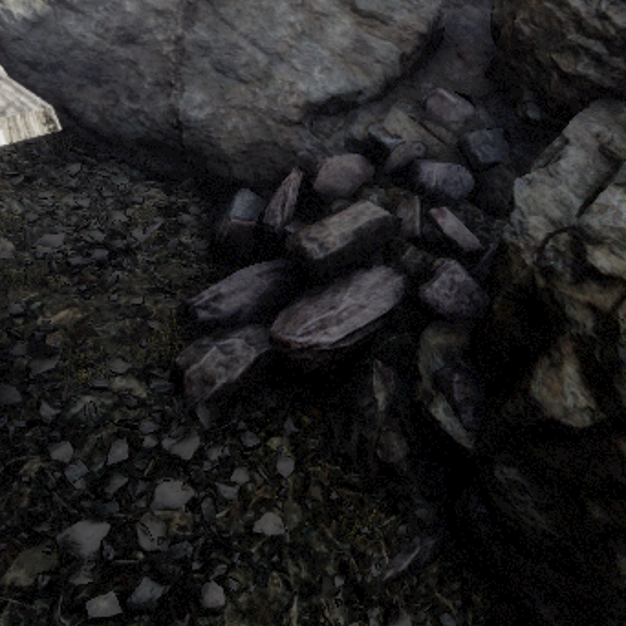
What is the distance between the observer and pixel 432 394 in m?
4.74

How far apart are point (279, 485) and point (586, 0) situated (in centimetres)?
562

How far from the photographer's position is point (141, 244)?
20.7ft

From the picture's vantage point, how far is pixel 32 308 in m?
5.38

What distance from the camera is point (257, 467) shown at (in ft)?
15.6

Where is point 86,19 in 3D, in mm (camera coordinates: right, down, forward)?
(-2685, -3547, 6978)

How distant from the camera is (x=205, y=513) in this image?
4407mm

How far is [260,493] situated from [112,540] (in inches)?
40.7

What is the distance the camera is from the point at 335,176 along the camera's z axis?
6512mm

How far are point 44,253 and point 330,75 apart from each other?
152 inches

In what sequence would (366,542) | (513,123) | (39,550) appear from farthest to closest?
(513,123) → (366,542) → (39,550)

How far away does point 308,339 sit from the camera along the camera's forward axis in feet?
16.4

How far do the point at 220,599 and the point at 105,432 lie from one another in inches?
58.9

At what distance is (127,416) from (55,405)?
0.52 m

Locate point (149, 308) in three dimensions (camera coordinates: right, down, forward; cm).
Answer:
(-150, -8, 570)

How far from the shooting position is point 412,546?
15.0ft

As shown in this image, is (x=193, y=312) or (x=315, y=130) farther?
(x=315, y=130)

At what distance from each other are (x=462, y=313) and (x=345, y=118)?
339 cm

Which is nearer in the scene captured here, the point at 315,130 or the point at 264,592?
the point at 264,592

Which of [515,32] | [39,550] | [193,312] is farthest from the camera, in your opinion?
[515,32]

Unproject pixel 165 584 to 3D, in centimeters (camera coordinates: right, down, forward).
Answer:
(-89, 166, 398)

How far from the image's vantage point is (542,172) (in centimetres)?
477

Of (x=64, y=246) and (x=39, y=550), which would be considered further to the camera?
(x=64, y=246)
